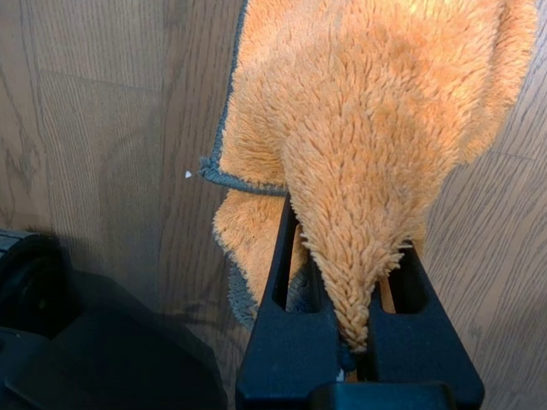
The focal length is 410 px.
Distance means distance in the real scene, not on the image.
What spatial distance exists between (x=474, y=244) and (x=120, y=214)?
1.282ft

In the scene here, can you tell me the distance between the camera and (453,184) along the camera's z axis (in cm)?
39.1

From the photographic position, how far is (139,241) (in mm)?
485

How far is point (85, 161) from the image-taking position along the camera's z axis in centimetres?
45.2

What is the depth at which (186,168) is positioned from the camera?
0.434 m

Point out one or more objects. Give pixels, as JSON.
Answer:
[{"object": "orange-yellow cloth", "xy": [378, 98]}]

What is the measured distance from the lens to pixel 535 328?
1.466 ft

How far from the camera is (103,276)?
0.517 metres

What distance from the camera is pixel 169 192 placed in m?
0.450

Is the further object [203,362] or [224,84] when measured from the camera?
[203,362]

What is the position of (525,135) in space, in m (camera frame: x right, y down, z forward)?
(0.236, -0.065, 0.361)

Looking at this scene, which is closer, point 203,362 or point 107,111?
point 107,111

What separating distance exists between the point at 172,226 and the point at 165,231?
1.2 centimetres

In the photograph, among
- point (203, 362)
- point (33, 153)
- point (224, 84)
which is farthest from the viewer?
point (203, 362)

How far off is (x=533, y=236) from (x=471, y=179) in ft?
0.312

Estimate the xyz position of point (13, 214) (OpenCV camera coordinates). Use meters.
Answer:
(-0.304, 0.011, 0.497)

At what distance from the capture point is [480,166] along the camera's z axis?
38.0 cm

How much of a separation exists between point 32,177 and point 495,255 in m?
0.516
